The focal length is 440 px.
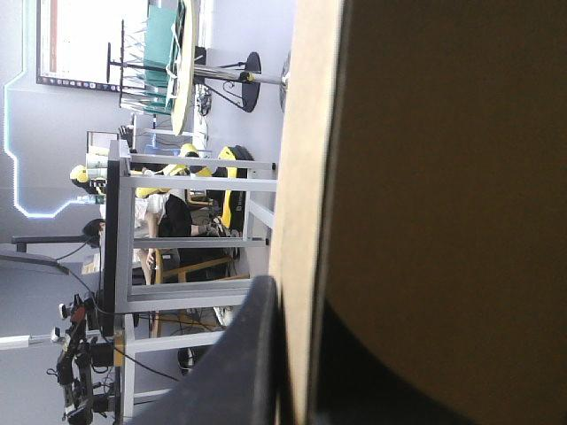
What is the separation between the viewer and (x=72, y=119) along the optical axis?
511.8 cm

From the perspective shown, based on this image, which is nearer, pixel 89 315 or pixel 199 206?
pixel 89 315

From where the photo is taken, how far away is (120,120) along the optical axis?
210.78 inches

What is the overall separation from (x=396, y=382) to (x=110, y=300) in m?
2.202

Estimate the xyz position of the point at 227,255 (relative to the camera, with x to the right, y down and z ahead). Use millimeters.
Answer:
(-524, 646, 4348)

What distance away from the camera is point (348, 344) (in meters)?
0.080

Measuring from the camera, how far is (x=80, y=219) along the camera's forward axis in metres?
4.988

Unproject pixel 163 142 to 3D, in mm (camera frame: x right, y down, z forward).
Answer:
(-1419, -581, 5348)

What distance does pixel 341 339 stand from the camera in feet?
0.267

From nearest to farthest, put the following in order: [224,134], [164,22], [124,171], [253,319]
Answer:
[253,319] < [124,171] < [164,22] < [224,134]

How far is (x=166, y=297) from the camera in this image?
2302mm

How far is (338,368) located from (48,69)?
573.7 cm

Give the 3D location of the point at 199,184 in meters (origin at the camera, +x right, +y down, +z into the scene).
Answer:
(-0.395, -0.029, 2.155)

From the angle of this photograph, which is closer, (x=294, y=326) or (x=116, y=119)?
(x=294, y=326)

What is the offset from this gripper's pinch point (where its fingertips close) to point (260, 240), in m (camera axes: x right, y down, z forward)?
(-0.164, 0.376, 3.447)

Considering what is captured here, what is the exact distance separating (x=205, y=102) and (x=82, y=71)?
144.1 centimetres

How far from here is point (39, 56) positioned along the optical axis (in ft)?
16.147

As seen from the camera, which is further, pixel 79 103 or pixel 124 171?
pixel 79 103

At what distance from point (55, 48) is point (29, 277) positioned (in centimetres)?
251.6

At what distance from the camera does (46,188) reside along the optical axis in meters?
4.896

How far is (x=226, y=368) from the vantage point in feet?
0.242

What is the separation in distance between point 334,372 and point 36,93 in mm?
5729

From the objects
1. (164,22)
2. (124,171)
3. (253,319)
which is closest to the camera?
(253,319)

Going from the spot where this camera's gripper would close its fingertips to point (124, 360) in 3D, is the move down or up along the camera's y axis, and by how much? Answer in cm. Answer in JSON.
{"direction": "down", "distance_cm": 89.1}

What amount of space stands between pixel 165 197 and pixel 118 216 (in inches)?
96.36

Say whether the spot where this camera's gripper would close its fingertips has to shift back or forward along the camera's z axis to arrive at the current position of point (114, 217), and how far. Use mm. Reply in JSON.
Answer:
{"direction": "forward", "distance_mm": 1835}

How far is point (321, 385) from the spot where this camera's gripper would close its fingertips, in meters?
0.053
